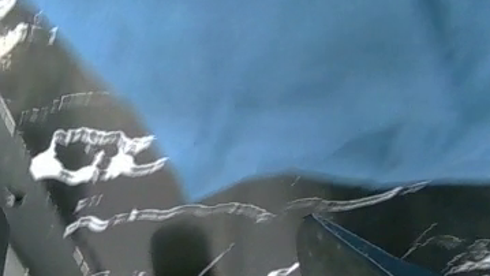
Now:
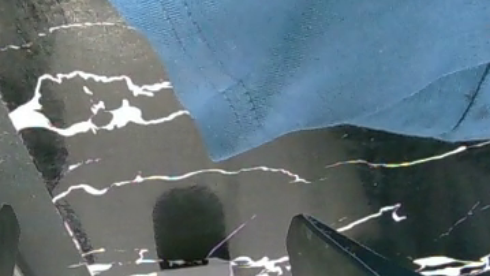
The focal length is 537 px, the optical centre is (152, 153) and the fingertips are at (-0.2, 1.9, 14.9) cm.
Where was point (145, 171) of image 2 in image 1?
[139, 205]
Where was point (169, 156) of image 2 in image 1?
[158, 193]
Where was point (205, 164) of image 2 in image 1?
[187, 201]
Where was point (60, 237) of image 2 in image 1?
[73, 263]
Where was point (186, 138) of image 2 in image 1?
[170, 179]
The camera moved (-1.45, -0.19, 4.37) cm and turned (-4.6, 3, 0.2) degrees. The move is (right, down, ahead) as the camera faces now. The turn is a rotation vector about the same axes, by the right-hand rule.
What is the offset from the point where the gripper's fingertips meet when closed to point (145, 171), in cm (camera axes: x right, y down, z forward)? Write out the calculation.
Same point in image 1: (139, 205)
Lens distortion: small
With the camera's turn undone = (139, 205) rotated by (4.6, -3, -0.2) degrees = (111, 162)
Parallax in x = 111 - 145 = -34 px
Pixels from centre = 111 - 152 = -41 px
Depth = (focal length * move right - pixels from centre * move ahead) / parallax = (537 * (-1.45) - (-41) * 4.37) / (-34) = (-778.65 - (-179.17)) / (-34) = -599.48 / (-34) = 17.6 cm
Right of the camera = (x - centre x) * depth / focal length = (145 - 152) * 17.6 / 537 = -0.2 cm
Down from the camera = (y - centre y) * depth / focal length = (171 - 153) * 17.6 / 537 = 0.6 cm
From the fingertips = (right, down, depth) - fingertips = (-0.2, 0.6, 17.6) - (-0.2, 1.9, 14.9) = (0.0, -1.3, 2.7) cm
Is that point where the fingertips would close? no
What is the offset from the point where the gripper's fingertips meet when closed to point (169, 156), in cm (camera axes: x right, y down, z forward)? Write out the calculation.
Same point in image 1: (158, 193)
Lens distortion: small
With the camera's turn undone = (158, 193) rotated by (4.6, -3, -0.2) degrees = (130, 150)
Parallax in x = 130 - 169 = -39 px
Pixels from centre = 130 - 152 = -22 px
Depth = (focal length * move right - pixels from centre * move ahead) / parallax = (537 * (-1.45) - (-22) * 4.37) / (-39) = (-778.65 - (-96.14)) / (-39) = -682.51 / (-39) = 17.5 cm
Right of the camera = (x - centre x) * depth / focal length = (169 - 152) * 17.5 / 537 = 0.6 cm
Down from the camera = (y - centre y) * depth / focal length = (156 - 153) * 17.5 / 537 = 0.1 cm
From the fingertips = (right, down, depth) - fingertips = (0.6, 0.1, 17.5) - (-0.2, 1.9, 14.9) = (0.8, -1.8, 2.6) cm
Is that point where the fingertips would close? no
